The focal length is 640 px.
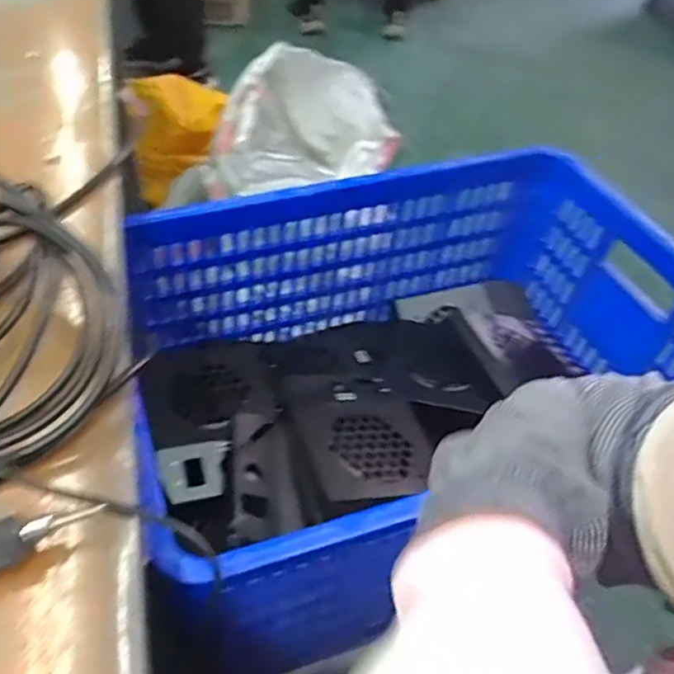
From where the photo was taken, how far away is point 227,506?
670 millimetres

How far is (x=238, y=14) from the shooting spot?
2.57 metres

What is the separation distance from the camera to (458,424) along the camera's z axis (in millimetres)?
782

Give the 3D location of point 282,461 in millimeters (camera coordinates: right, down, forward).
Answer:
(-63, 139, 718)

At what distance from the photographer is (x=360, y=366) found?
0.91m

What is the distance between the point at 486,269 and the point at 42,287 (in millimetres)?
720

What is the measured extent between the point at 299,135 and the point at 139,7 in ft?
4.06

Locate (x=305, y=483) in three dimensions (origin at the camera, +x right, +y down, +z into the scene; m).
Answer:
(-0.036, 0.157, 0.693)

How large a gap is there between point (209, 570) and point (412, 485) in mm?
299

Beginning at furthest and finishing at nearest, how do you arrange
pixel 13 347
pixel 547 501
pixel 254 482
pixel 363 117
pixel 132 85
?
pixel 132 85 → pixel 363 117 → pixel 254 482 → pixel 13 347 → pixel 547 501

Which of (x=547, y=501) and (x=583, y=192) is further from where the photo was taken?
(x=583, y=192)

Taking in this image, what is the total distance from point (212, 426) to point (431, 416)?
0.26m

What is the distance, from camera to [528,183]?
2.988ft

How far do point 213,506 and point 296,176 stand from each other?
722 mm

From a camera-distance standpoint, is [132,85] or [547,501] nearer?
[547,501]

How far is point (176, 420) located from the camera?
70.8cm

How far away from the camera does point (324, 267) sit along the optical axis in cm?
88.6

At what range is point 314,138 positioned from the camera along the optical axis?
4.955 feet

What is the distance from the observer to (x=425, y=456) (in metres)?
0.74

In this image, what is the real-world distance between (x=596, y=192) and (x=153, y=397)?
633 millimetres

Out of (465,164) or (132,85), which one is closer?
(465,164)

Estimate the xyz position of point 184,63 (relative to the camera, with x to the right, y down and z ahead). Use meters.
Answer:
(-0.600, -1.074, 2.434)

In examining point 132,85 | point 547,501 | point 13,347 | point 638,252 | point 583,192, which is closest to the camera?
point 547,501
